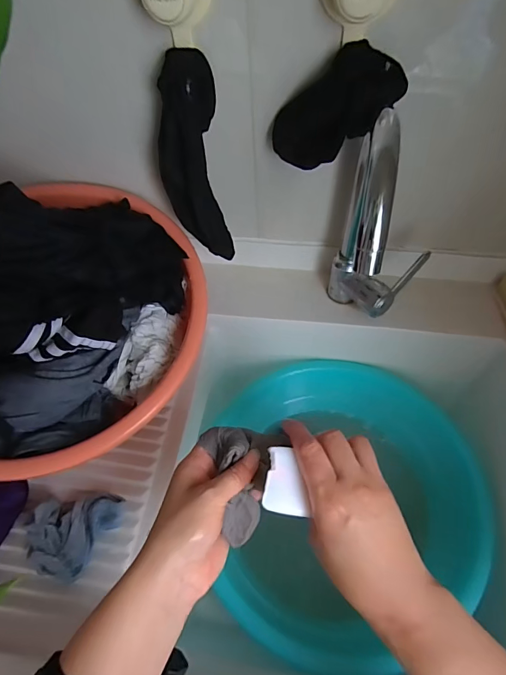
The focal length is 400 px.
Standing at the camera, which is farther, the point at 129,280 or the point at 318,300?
the point at 318,300

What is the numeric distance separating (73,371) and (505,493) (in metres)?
0.532

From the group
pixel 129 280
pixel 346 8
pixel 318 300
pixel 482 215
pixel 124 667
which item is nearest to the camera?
pixel 124 667

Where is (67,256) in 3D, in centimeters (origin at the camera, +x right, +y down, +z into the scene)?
(-17.9, -7.8, 38.4)

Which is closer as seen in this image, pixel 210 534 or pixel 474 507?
pixel 210 534

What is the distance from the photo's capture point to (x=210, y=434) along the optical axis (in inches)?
14.30

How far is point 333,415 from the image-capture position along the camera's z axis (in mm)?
683

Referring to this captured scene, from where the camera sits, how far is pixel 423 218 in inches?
21.94

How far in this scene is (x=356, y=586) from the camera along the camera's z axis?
277 mm

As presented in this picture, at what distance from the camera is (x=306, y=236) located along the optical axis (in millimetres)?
567

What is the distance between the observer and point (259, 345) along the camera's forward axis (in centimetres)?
67.6

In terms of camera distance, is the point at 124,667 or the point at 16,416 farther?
the point at 16,416

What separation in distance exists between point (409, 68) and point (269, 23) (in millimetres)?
626

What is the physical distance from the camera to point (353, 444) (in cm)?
33.1

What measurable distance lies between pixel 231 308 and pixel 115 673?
18.98 inches

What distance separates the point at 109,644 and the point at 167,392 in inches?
8.23

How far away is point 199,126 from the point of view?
1.358 ft

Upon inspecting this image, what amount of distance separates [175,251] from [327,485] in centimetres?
31.6

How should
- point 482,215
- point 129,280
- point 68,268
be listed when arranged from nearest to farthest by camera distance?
1. point 68,268
2. point 129,280
3. point 482,215

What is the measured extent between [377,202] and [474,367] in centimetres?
38.8

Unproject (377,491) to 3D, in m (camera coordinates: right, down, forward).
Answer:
(0.094, 0.117, 0.301)

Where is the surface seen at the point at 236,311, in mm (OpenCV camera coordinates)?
(-28, -43, 660)

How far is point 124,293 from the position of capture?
1.518 ft
